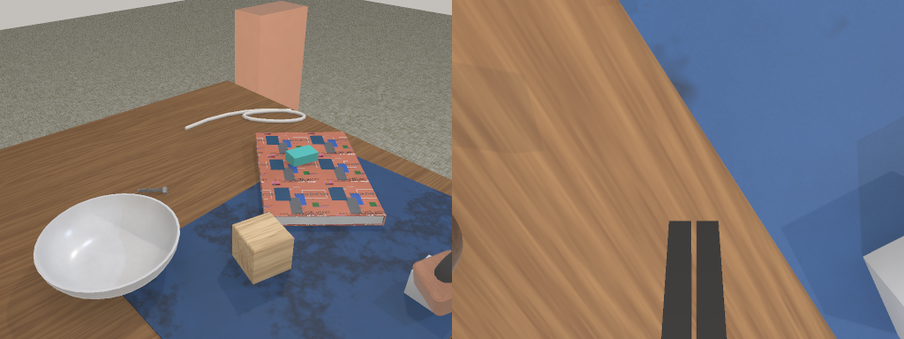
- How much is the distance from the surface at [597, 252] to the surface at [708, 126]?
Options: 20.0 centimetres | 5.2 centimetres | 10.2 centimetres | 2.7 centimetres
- 5.2 centimetres
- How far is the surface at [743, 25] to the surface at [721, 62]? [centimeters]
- 1.1 centimetres
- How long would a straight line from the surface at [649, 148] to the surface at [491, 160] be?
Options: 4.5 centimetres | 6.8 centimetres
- 4.5 centimetres
